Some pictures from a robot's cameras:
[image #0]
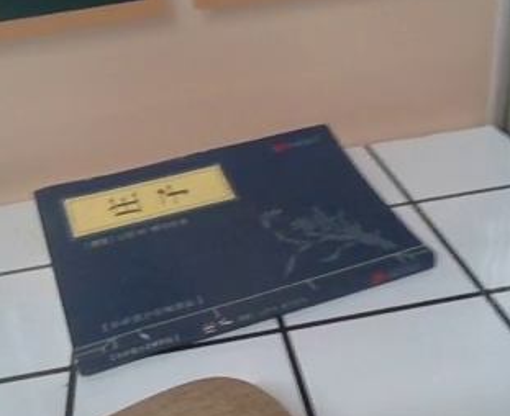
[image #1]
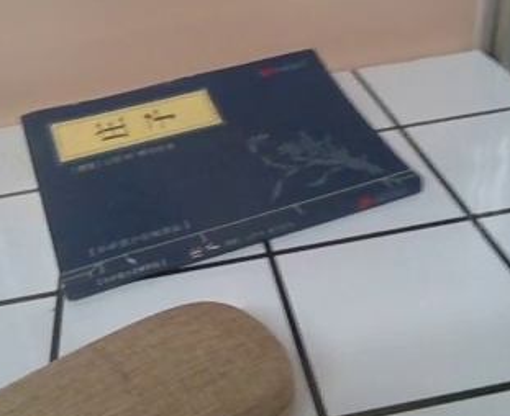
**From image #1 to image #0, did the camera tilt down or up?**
Up

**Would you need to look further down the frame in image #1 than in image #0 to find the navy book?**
No

